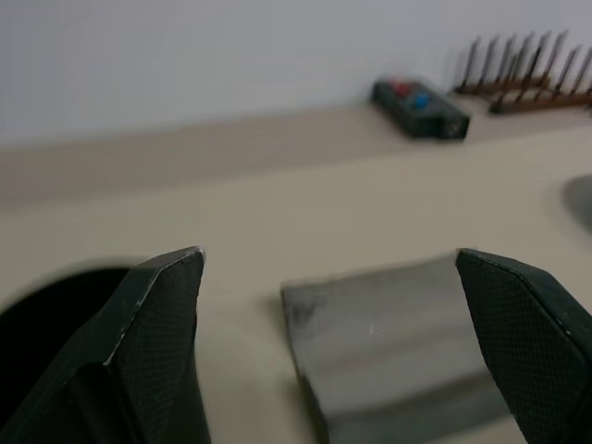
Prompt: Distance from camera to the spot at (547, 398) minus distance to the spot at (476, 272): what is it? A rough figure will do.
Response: Just about -27 millimeters.

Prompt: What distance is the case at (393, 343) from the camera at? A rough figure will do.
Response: That's 256 millimeters.

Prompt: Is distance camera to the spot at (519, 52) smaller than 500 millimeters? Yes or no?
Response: no

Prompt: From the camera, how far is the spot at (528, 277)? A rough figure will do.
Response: 76 millimeters, roughly.

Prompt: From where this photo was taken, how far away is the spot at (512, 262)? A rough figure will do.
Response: Somewhere near 85 millimeters.

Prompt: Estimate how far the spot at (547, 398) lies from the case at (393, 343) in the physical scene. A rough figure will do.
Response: 198 millimeters

